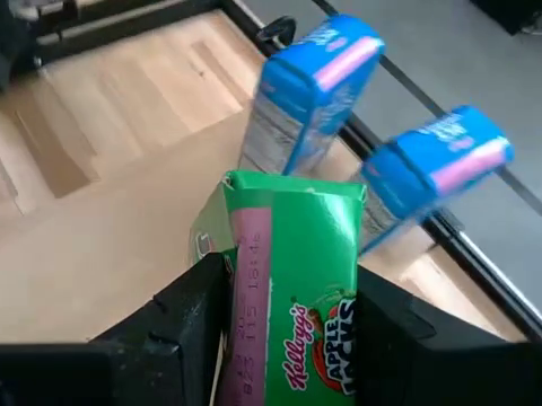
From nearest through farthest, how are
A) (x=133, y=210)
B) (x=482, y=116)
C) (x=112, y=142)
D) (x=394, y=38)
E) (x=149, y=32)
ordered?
(x=482, y=116) < (x=133, y=210) < (x=112, y=142) < (x=149, y=32) < (x=394, y=38)

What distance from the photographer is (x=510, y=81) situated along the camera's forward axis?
2.121 meters

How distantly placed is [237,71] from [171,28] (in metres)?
0.134

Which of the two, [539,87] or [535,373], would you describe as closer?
[535,373]

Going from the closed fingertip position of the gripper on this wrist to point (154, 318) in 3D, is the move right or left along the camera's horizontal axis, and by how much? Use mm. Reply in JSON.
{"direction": "left", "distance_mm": 22}

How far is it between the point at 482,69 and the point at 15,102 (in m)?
2.331

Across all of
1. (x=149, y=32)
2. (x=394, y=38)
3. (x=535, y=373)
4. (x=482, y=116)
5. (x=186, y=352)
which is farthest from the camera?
(x=394, y=38)

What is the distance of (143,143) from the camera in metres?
0.465

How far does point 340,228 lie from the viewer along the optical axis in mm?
84

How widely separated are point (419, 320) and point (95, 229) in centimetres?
25.1

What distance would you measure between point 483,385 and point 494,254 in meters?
1.763

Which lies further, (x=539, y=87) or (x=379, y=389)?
(x=539, y=87)

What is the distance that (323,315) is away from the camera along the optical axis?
80mm

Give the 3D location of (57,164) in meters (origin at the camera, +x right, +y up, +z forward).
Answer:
(-0.262, 0.048, 0.424)

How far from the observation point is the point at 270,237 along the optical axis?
3.22 inches

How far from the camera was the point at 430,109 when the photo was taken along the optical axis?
1.875 m

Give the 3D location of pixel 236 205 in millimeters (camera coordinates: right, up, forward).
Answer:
(-8, -1, 85)

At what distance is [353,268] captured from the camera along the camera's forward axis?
0.274 feet

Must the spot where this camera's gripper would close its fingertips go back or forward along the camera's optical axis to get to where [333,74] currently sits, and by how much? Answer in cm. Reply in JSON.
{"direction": "forward", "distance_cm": 9.4}

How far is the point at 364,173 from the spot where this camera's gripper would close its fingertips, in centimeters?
11.1

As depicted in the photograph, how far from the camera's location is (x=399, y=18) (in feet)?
7.171

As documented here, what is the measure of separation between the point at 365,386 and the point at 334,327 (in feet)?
0.045

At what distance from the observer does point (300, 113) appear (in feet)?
0.686

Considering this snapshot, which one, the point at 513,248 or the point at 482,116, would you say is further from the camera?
the point at 513,248

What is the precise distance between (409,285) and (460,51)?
2146mm

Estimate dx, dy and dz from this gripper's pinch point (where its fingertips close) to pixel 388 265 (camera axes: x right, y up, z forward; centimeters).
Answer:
(9.3, -3.2, 19.4)

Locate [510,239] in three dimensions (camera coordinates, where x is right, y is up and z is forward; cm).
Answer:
(100.5, -15.5, 161.8)
